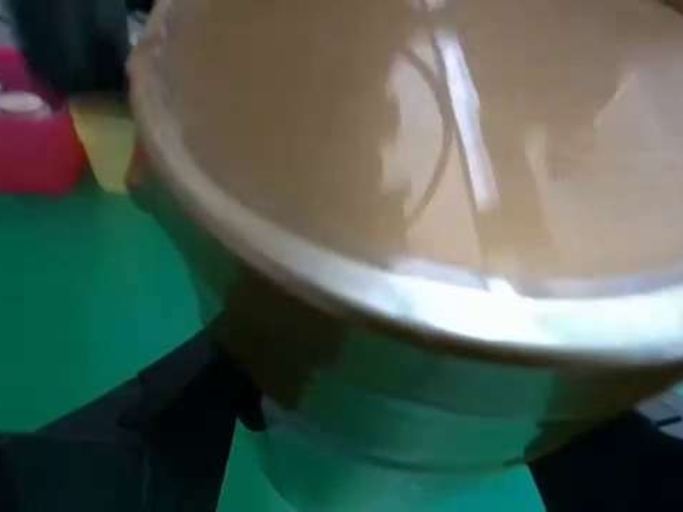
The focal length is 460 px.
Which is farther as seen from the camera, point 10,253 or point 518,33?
point 10,253

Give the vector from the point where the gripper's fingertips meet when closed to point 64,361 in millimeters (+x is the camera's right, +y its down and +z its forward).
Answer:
(-162, 40, 140)

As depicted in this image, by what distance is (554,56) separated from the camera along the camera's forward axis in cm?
8.6

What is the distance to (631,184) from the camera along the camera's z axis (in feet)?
0.24

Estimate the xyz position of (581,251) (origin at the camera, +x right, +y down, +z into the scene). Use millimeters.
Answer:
(35, -1, 68)

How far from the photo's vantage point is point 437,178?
0.08m

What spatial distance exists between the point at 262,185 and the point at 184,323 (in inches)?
9.28

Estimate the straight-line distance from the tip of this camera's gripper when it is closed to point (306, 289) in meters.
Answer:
0.06

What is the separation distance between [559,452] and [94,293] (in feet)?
0.95

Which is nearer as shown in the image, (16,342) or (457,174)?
(457,174)

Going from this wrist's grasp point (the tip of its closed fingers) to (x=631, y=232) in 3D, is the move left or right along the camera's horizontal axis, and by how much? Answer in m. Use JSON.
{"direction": "right", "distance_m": 0.036}

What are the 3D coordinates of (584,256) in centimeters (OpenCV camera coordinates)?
(3.5, 0.0, 6.8)

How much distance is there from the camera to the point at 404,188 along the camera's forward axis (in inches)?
2.95

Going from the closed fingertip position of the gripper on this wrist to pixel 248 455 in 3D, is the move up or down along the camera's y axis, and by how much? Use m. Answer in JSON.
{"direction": "down", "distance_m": 0.082}

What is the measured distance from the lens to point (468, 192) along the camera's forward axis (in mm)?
74

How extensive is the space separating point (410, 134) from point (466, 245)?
0.02 meters

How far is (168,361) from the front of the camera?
0.08m

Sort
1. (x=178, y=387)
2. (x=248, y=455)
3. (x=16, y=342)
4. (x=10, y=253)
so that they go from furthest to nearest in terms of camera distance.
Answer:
1. (x=10, y=253)
2. (x=16, y=342)
3. (x=248, y=455)
4. (x=178, y=387)

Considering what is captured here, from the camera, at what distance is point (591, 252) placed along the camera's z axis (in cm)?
6.8

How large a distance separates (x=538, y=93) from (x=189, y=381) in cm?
7.8

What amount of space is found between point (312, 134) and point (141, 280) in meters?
0.26

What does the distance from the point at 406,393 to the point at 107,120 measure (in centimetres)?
33.9

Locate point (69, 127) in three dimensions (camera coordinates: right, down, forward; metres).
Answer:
(-0.201, -0.095, 0.329)

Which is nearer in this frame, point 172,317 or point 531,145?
point 531,145

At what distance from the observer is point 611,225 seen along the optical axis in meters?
0.07

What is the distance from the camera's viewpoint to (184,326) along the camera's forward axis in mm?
282

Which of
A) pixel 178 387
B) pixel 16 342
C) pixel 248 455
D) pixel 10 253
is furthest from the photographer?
pixel 10 253
